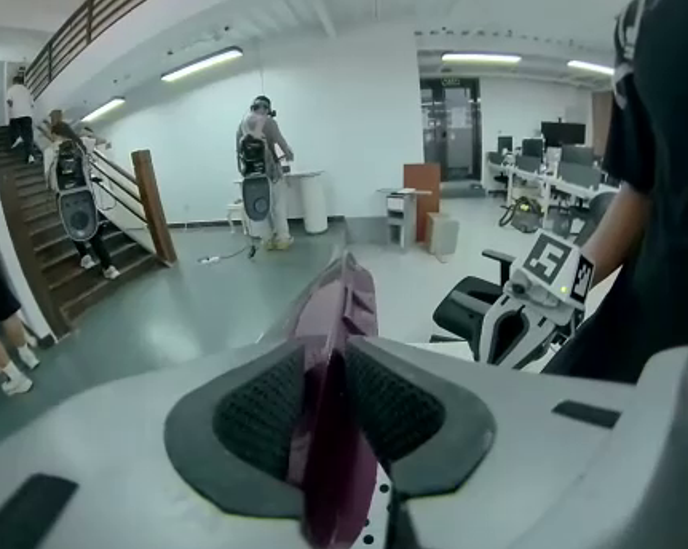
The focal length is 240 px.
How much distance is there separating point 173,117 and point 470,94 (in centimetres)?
577.0

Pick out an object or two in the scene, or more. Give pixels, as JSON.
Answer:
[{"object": "staircase", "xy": [63, 275]}]

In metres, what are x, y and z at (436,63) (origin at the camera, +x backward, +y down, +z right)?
(-2.936, -3.409, 1.662)

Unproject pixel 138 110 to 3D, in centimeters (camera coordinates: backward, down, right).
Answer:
(-250.1, -253.7, -338.0)

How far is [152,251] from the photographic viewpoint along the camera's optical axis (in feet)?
7.349

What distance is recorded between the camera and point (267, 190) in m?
2.065

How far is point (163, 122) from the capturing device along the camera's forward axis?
2610mm

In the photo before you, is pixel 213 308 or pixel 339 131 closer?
pixel 213 308

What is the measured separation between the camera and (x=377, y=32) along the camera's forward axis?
1.931 metres

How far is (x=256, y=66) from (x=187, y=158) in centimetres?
173.1

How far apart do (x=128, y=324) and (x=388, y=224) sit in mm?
2747

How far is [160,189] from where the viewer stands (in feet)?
10.437

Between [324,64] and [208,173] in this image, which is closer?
[324,64]

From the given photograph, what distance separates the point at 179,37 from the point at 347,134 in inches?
87.61

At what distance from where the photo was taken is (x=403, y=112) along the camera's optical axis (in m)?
2.427

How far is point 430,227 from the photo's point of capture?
2.691 m

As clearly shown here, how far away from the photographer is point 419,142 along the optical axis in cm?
260.2

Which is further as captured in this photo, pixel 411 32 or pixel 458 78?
pixel 458 78
